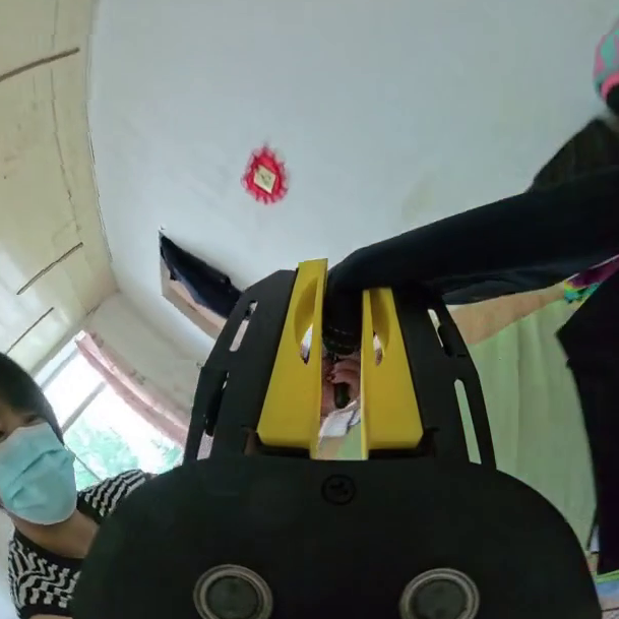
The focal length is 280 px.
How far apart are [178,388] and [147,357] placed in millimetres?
895

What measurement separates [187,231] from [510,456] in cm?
262.2

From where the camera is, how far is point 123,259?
449.6 cm

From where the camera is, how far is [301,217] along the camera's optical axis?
4.983ft

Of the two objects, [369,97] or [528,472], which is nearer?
[528,472]

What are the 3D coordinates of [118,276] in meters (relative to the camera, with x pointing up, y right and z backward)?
(0.552, -3.985, -5.226)

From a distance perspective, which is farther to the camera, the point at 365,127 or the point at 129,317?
the point at 129,317

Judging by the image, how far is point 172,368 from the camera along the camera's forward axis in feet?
17.60

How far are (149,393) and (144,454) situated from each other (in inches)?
47.21

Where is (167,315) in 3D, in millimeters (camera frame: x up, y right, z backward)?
(-166, -2655, -5026)

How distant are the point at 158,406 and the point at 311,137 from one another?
5.52 metres

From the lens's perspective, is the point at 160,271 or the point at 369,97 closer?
the point at 369,97

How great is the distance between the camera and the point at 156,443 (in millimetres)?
4848

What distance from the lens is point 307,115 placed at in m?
1.03

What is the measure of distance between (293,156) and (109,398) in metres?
6.02

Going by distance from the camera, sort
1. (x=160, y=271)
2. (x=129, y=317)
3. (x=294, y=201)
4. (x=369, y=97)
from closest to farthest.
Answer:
1. (x=369, y=97)
2. (x=294, y=201)
3. (x=160, y=271)
4. (x=129, y=317)

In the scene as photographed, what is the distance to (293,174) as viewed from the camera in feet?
4.34

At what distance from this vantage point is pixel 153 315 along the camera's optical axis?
5.40 metres

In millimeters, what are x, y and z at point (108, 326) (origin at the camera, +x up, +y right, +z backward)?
(-479, -4267, -5296)

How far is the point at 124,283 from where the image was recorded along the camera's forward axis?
17.109ft

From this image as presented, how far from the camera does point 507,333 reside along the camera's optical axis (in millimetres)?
1010

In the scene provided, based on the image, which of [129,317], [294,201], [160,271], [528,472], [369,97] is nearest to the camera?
[528,472]

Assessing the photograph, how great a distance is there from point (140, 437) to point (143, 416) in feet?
1.48
